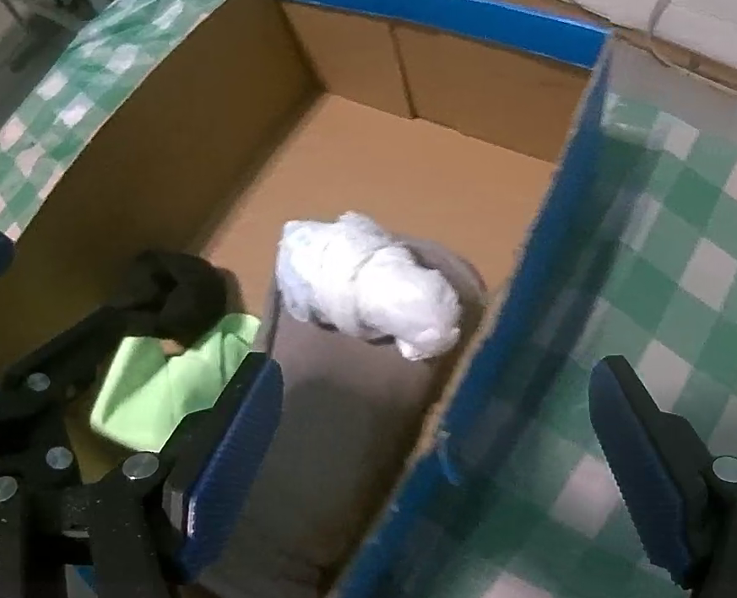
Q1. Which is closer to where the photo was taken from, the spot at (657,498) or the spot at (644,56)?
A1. The spot at (657,498)

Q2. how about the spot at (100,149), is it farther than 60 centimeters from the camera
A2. No

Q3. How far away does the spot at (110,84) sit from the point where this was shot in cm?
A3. 44.5 centimeters

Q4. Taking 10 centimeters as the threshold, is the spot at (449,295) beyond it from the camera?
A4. Yes

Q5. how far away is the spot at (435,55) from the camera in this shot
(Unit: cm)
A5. 26.9 centimeters

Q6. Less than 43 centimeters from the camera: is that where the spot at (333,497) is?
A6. Yes

